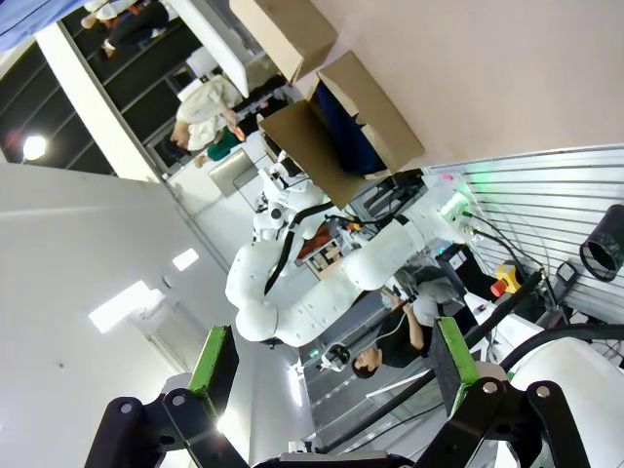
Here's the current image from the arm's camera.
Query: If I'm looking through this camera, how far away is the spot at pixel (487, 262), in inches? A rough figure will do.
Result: About 42 in.
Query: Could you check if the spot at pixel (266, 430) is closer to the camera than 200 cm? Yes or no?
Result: no
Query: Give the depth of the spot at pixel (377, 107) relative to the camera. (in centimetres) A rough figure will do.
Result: The spot at pixel (377, 107) sits about 63 cm away.
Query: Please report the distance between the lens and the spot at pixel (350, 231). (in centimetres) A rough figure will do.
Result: About 290 cm from the camera.
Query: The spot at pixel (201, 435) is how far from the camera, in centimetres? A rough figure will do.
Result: Looks like 9 cm.
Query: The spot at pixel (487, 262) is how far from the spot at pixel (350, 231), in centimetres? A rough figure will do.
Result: I get 187 cm.
